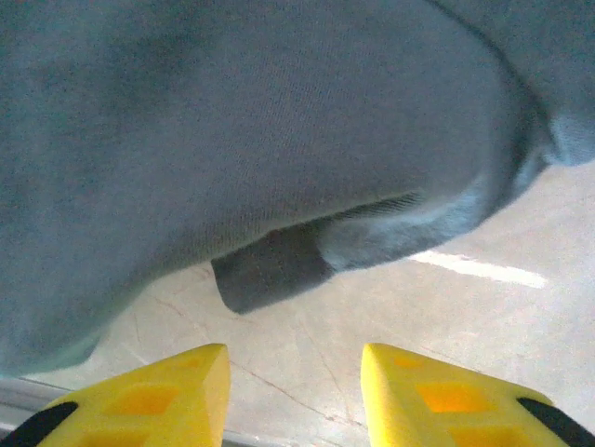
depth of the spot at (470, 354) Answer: 5.2 inches
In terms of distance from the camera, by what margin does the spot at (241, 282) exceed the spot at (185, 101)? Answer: 0.9 inches
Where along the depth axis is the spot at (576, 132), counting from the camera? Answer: 3.6 inches
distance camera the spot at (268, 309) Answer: 5.2 inches
